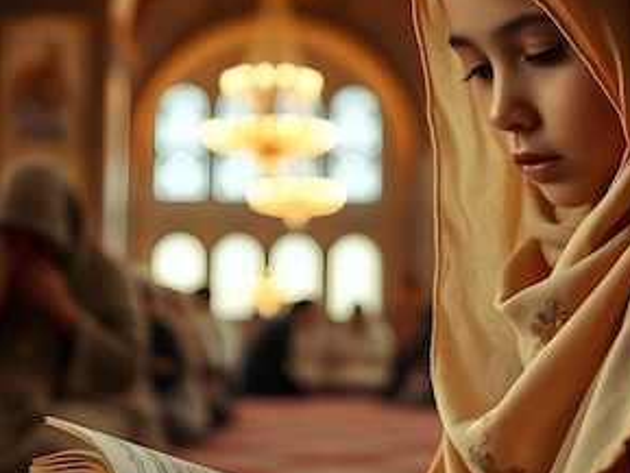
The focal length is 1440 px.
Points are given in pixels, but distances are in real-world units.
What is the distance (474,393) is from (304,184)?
19.6 m

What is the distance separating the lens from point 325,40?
83.0ft

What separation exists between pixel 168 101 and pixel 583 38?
84.3 ft

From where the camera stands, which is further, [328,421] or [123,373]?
[328,421]

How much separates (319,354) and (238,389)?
217cm

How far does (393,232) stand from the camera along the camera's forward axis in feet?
85.2

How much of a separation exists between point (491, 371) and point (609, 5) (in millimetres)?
466

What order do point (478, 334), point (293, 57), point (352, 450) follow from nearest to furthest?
1. point (478, 334)
2. point (352, 450)
3. point (293, 57)

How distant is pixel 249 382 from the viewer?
15.0 m

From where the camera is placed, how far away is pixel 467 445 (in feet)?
4.35

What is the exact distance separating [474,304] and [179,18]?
2412cm

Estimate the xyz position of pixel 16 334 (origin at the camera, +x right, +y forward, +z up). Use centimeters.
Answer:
(-111, 542, -37)

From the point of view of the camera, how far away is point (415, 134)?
25085 mm

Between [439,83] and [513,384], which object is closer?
[513,384]

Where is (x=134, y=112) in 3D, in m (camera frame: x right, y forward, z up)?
(-3.21, 25.56, 2.21)

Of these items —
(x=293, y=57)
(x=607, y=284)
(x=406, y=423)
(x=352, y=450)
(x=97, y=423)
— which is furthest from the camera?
(x=293, y=57)

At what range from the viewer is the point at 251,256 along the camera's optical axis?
26673 millimetres

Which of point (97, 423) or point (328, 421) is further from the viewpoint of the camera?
point (328, 421)

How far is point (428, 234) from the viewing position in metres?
25.1

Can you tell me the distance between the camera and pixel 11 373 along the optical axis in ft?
17.8

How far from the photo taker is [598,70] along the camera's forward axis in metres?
1.26

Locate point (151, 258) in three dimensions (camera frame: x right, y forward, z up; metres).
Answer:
(-3.06, 27.04, -0.41)

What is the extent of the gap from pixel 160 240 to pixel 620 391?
84.6ft
